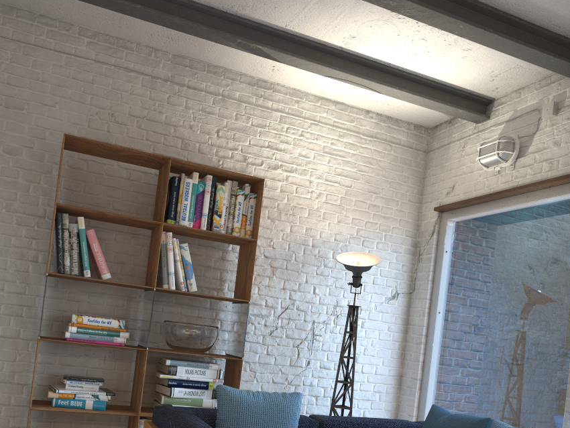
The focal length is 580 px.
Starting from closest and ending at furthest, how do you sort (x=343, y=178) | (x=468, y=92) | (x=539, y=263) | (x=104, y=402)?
(x=104, y=402)
(x=539, y=263)
(x=468, y=92)
(x=343, y=178)

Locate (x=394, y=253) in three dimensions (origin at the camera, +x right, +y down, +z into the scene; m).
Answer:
(0.92, 0.33, 4.98)

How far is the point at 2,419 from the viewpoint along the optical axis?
3609 millimetres

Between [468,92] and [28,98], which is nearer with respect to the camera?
[28,98]

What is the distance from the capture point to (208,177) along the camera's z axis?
13.3ft

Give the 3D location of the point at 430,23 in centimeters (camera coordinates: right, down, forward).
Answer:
(79, -101, 345)

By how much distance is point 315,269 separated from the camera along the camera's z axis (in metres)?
4.66

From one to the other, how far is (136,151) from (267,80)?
1.35 m

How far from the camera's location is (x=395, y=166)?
5091mm

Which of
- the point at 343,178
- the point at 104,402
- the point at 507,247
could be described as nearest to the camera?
the point at 104,402

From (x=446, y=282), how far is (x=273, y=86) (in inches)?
80.9

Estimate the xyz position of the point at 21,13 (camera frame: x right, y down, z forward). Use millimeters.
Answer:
(-1718, -1281, 4081)

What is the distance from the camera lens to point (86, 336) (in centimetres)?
358

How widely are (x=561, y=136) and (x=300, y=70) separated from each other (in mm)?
1823

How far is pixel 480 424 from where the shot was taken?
3.23 meters

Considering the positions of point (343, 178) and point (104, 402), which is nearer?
point (104, 402)

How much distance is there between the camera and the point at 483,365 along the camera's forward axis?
4.14 meters

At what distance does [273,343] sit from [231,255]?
2.47 ft

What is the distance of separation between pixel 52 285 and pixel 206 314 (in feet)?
3.56

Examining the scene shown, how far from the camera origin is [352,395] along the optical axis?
13.7 feet

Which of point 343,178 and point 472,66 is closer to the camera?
point 472,66

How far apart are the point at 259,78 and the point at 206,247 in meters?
1.36

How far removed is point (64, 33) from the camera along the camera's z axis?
4172 millimetres
